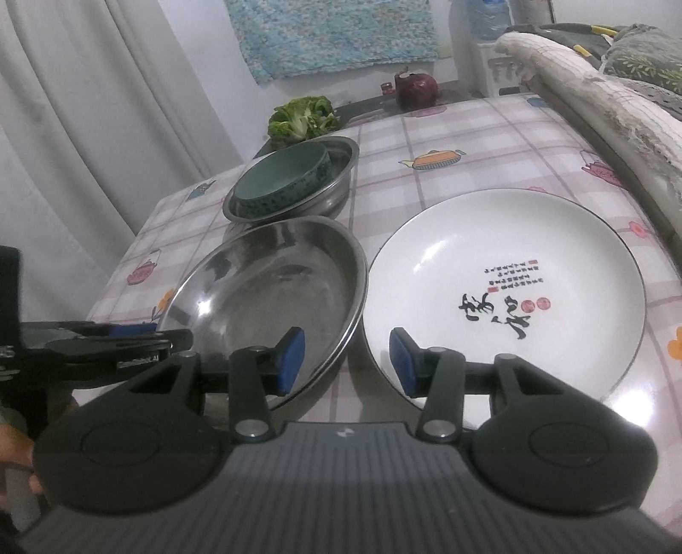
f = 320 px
(1) I want to know how far pixel [137, 304] is from pixel [365, 18]. (Unit: cm) Reply in plain English.
Solution: About 196.0 centimeters apart.
(2) From this vantage point, how far off is pixel [365, 18], in cm? Reply in plain English.
Solution: The depth is 151.8 centimeters.
(3) Which is closer to the camera if you compare pixel [518, 173] and pixel [137, 304]? Reply in plain English.
Solution: It looks like pixel [518, 173] is nearer.
(4) distance camera pixel [233, 21]
(Unit: cm) Reply in plain English.
Solution: It's 158.2 centimeters away.
(5) is pixel [454, 436] more distant from the lens than pixel [348, 74]
(Y/N)
Solution: N
